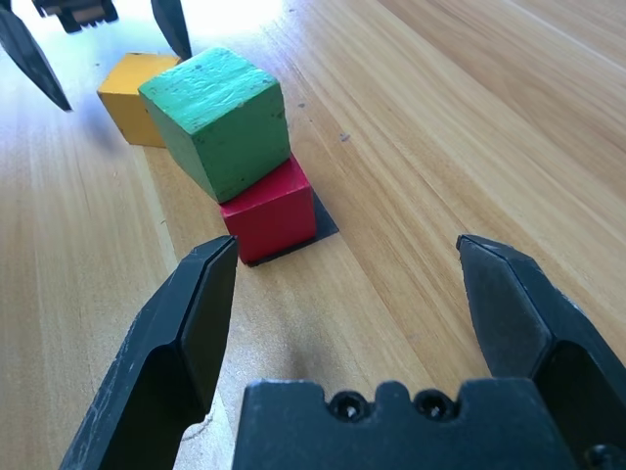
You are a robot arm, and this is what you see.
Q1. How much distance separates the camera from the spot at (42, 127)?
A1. Its depth is about 26.6cm.

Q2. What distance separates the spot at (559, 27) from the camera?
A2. Depth: 27.7cm.

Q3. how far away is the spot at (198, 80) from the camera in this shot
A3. It's 14.5cm away.

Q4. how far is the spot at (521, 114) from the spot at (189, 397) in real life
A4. roughly 24.0cm

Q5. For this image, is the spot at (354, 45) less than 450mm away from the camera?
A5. Yep.

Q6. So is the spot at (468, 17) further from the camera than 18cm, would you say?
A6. Yep.

